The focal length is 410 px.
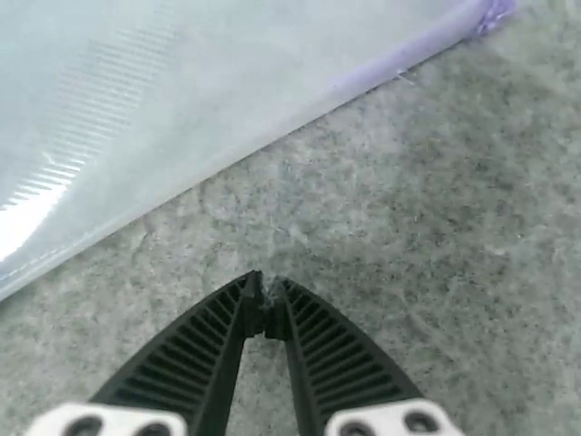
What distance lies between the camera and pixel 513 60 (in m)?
0.14

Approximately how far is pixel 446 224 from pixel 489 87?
0.167 feet

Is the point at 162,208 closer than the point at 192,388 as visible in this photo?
No

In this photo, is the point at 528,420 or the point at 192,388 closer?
the point at 192,388

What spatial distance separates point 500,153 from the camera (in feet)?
0.46

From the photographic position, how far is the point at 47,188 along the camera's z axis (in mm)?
130

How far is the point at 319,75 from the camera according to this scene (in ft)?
0.46

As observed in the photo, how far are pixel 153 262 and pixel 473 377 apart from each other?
109 mm

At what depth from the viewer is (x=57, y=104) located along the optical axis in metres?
0.13

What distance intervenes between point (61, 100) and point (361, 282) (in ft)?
0.37

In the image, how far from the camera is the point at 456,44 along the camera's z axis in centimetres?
14.4

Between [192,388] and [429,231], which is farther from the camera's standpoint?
[429,231]

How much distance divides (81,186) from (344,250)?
8.7 cm

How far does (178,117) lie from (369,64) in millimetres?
67

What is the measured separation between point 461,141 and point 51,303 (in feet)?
0.47

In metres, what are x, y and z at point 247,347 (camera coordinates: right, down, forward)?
(-0.016, 0.040, 0.129)

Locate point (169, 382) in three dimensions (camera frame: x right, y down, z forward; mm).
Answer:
(-27, 34, 86)

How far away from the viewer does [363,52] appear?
0.464 ft

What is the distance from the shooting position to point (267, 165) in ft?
0.45

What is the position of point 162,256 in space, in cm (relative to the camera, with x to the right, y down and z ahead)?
(-4.4, 1.2, 13.0)

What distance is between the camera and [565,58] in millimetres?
146
